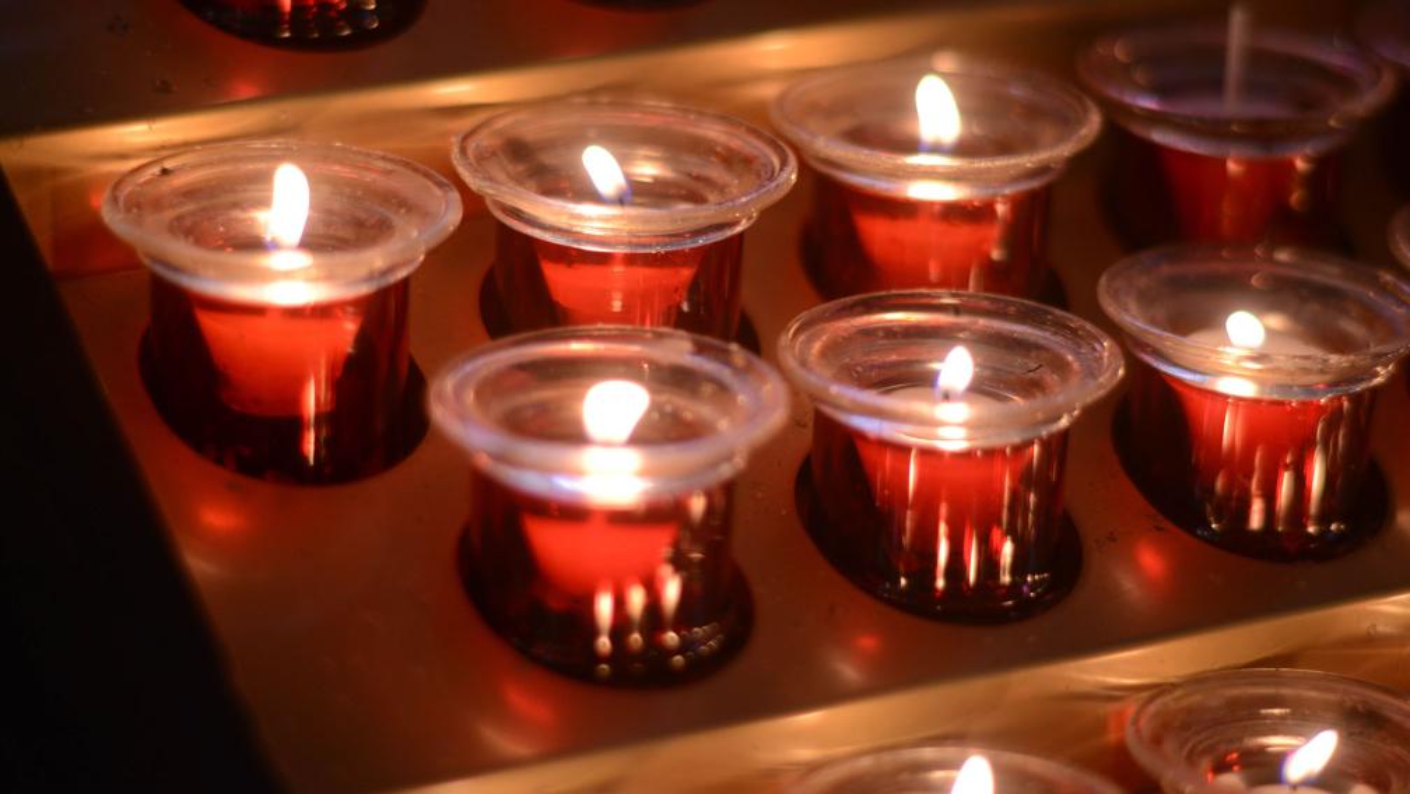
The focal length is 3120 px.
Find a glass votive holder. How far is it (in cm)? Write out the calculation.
Location: (284, 302)
Edge pixels: (246, 144), (326, 480)
Size in pixels = √((326 − 246)² + (480 − 144)²) = 345 px
Actual size ≈ 6.5 cm
Distance from the camera = focal length × actual size ÷ size in pixels = 3120 × 6.5 ÷ 345 = 58.8 cm
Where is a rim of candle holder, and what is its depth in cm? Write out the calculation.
Location: (584, 459)
Edge pixels: (431, 411), (786, 408)
Size in pixels = √((786 − 431)² + (411 − 408)²) = 355 px
Actual size ≈ 6.2 cm
Distance from the camera = focal length × actual size ÷ size in pixels = 3120 × 6.2 ÷ 355 = 54.5 cm
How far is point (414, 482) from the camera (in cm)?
59.1
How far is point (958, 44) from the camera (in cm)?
70.0
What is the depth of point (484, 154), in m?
0.619
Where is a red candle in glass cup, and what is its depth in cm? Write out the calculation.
Location: (609, 495)
Edge pixels: (589, 329), (632, 684)
Size in pixels = √((632 − 589)² + (684 − 329)²) = 358 px
Actual size ≈ 6.4 cm
Distance from the camera = focal length × actual size ÷ size in pixels = 3120 × 6.4 ÷ 358 = 55.8 cm
